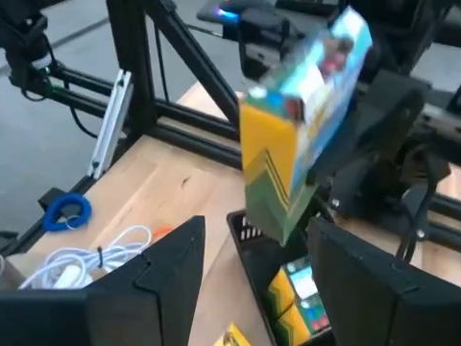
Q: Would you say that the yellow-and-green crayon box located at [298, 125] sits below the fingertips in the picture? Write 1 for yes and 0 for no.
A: 0
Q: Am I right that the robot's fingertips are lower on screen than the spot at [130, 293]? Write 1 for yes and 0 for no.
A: 0
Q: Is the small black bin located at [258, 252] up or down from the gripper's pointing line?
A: Down
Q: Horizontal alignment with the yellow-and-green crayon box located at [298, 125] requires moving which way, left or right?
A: Right
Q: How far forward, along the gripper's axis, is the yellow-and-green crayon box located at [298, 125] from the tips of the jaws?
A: 1.9 centimeters
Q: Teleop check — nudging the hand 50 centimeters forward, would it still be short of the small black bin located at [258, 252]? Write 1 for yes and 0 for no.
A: 0
